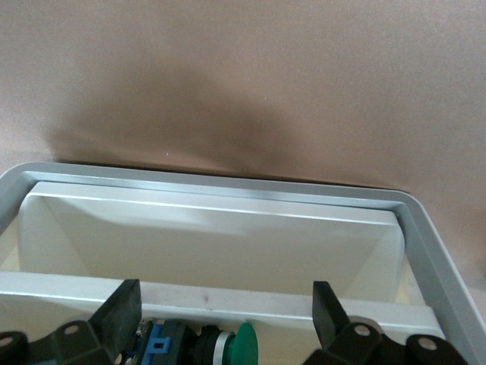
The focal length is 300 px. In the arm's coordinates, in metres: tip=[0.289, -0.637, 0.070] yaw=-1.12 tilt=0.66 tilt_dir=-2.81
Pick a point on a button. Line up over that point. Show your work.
Button: pixel (244, 346)
Where the gripper would land: (226, 297)
Offset right in the picture: about 0.013 m
Offset up in the picture: about 0.008 m, after correcting for the viewing angle (in raw pixels, the point is below the landing spot)
Picture right, in the arm's axes = (cos(yaw), sin(yaw)) = (cos(-1.12), sin(-1.12)) = (0.436, -0.900)
Picture up, in the arm's axes = (-sin(yaw), cos(yaw)) = (0.900, 0.436)
Move = offset right * picture right + offset up * picture up = 0.013 * (0.436, -0.900) + 0.008 * (0.900, 0.436) = (0.013, -0.008) m
New position = tip + move = (0.289, -0.637) + (0.013, -0.008) = (0.302, -0.645) m
Length of the move = sqrt(0.013^2 + (-0.008)^2) = 0.015 m
Lined up to begin with (within 0.02 m)? 0.015 < 0.02, so yes
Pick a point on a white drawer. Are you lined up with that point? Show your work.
White drawer: pixel (228, 189)
Where the gripper would land: (226, 297)
Offset right in the picture: about -0.005 m
Offset up in the picture: about 0.021 m
Picture right, in the arm's axes = (cos(yaw), sin(yaw)) = (cos(-1.12), sin(-1.12)) = (0.436, -0.900)
Picture up, in the arm's axes = (-sin(yaw), cos(yaw)) = (0.900, 0.436)
Move = offset right * picture right + offset up * picture up = -0.005 * (0.436, -0.900) + 0.021 * (0.900, 0.436) = (0.017, 0.014) m
New position = tip + move = (0.289, -0.637) + (0.017, 0.014) = (0.306, -0.623) m
Length of the move = sqrt(0.017^2 + 0.014^2) = 0.022 m
Lined up (within 0.02 m)? 0.022 >= 0.02, so no
